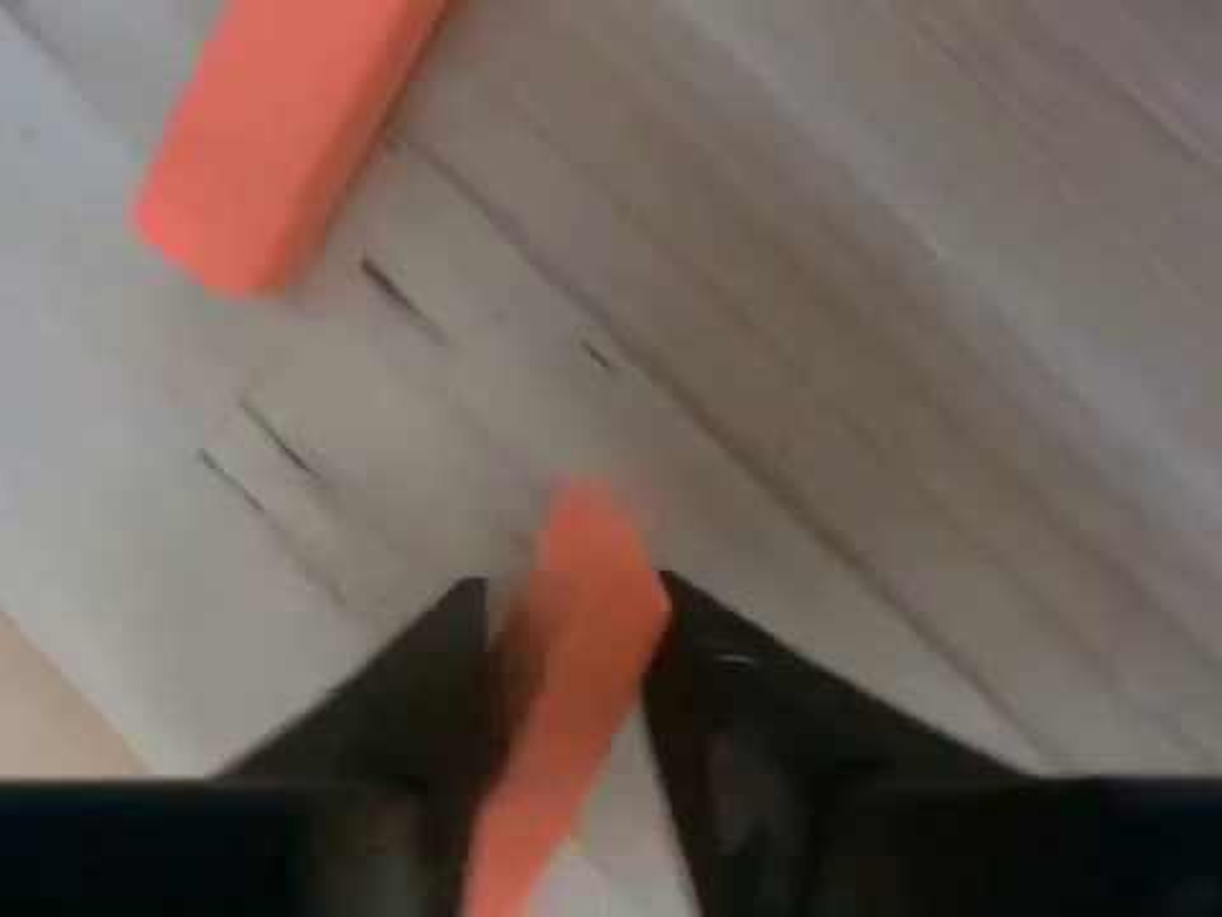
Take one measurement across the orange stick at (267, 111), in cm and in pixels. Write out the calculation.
Real size ≈ 2.0 cm
Endpoints: (197, 75), (359, 160)
Apparent size = √((359 - 197)² + (160 - 75)²) = 183 px
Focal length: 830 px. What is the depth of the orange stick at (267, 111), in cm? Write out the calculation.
Depth = focal length × real size / apparent size = 830 × 2.0 / 183 = 9.1 cm
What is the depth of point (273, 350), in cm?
10.1
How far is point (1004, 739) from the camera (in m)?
0.09
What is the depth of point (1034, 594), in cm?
8.7
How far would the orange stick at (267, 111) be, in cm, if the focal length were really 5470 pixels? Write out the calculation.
Depth = focal length × real size / apparent size = 5470 × 2.0 / 183 = 59.8 cm
